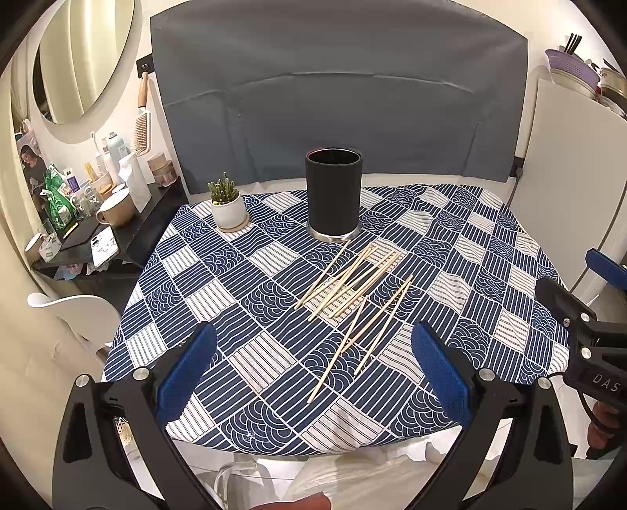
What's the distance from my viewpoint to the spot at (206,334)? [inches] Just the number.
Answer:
3.8
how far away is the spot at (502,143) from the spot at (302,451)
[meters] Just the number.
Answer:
0.982
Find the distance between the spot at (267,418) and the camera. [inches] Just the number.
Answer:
9.6
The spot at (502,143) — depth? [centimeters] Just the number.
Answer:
57.3
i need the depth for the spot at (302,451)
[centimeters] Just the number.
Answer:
21.2
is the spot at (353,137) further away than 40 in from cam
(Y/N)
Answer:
N
